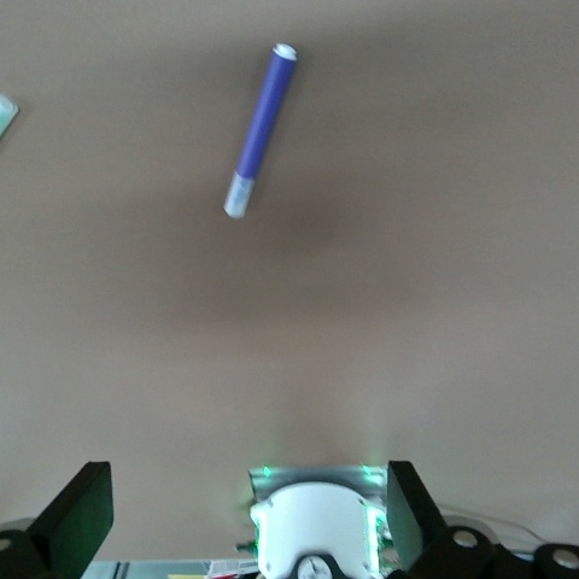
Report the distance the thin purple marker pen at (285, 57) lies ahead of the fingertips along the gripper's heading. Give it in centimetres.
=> 17.2
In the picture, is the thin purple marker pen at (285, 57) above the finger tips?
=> yes
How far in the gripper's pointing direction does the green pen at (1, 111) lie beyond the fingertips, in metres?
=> 0.201
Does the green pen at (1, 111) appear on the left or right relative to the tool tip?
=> left
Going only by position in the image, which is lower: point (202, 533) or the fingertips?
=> point (202, 533)
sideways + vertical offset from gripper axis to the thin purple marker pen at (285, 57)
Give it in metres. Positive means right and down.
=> (+0.014, -0.210)
